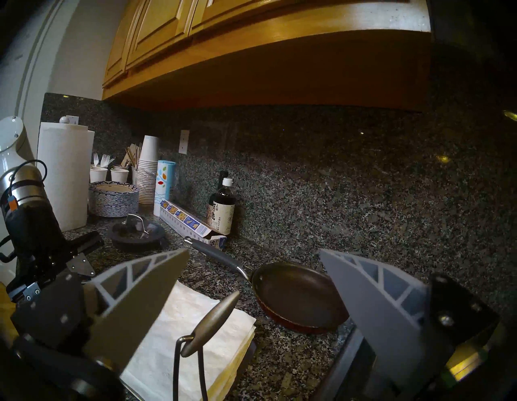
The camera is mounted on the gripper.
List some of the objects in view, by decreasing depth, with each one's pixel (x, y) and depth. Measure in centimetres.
- white plastic fork: [104, 161], 96.7 cm
- small white paper cup: [121, 176], 92.2 cm
- small white paper cup: [97, 174], 82.3 cm
- paper cup stack: [147, 163], 79.9 cm
- dark sauce bottle: [224, 200], 59.8 cm
- patterned paper plate stack: [107, 199], 59.6 cm
- metal pot lid handle: [237, 267], 42.6 cm
- black frying pan: [300, 298], 41.0 cm
- white paper towel stack: [149, 372], 16.8 cm
- metal pot lid handle: [213, 321], 12.4 cm

